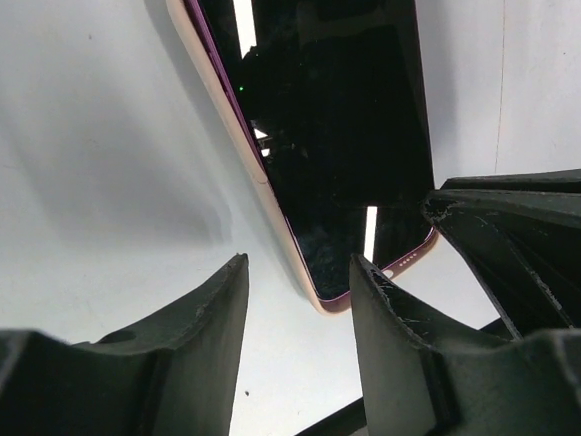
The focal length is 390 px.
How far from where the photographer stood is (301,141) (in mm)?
137

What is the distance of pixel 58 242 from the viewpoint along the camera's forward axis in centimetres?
13.2

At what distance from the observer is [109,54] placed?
0.119 meters

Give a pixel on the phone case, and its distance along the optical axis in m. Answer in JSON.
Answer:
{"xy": [224, 100], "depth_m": 0.123}

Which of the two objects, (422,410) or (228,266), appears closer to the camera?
(422,410)

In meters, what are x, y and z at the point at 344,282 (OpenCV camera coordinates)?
(0.024, 0.028, 0.170)

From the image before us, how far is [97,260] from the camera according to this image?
0.455ft

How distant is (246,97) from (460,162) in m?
0.121

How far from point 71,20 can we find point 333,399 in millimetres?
208

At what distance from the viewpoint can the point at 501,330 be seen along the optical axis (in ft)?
0.868

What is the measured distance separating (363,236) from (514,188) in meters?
0.061

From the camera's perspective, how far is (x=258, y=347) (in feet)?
0.595

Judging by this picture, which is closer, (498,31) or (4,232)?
(4,232)

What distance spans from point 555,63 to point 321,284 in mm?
169

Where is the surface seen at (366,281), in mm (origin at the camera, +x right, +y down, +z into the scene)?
(22, 18, 113)

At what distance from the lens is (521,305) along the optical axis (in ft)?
0.457

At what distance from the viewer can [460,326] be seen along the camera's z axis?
81 millimetres

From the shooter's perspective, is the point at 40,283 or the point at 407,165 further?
the point at 407,165
